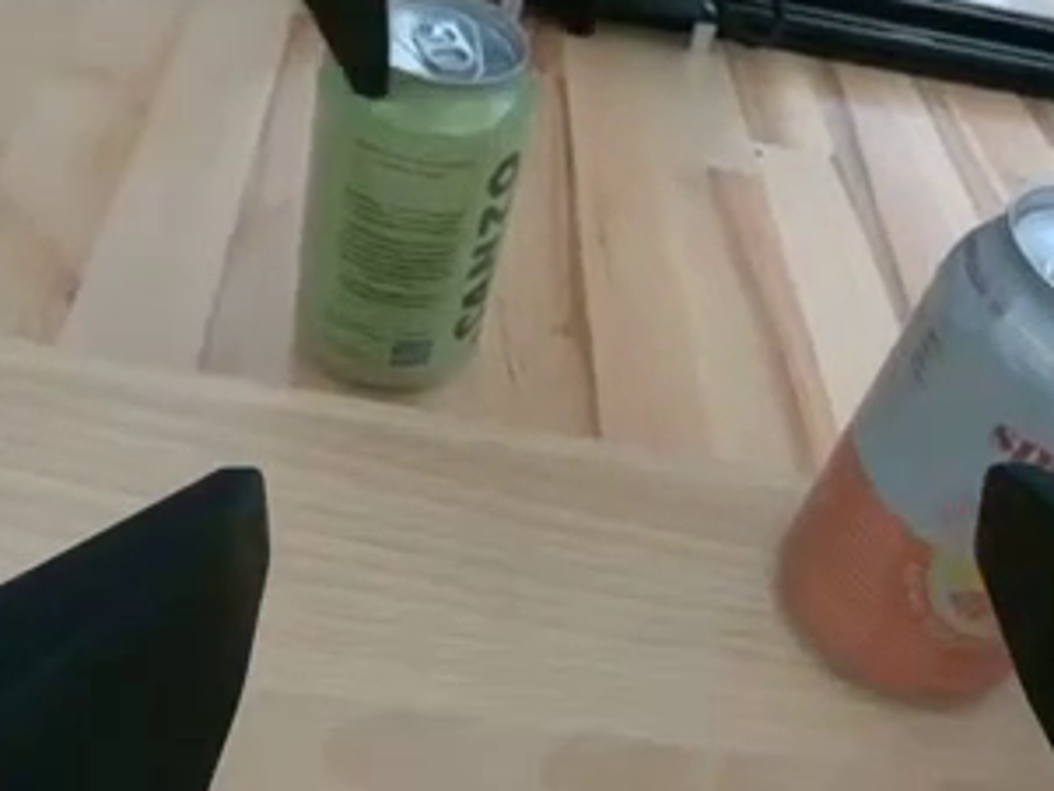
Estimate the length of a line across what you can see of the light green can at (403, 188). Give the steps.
Physical size ≈ 6.2 cm
Edge pixels: (308, 175), (513, 204)
Size in the image = √((513 - 308)² + (204 - 175)²) = 207 px
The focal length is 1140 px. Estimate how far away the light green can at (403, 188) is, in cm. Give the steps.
Depth = focal length × physical size / size in the image = 1140 × 6.2 / 207 = 34.1 cm
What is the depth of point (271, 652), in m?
0.272
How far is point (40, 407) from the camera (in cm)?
30.9
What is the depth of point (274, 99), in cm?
51.1
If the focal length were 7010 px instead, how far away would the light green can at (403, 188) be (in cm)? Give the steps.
Depth = focal length × physical size / size in the image = 7010 × 6.2 / 207 = 210.0 cm
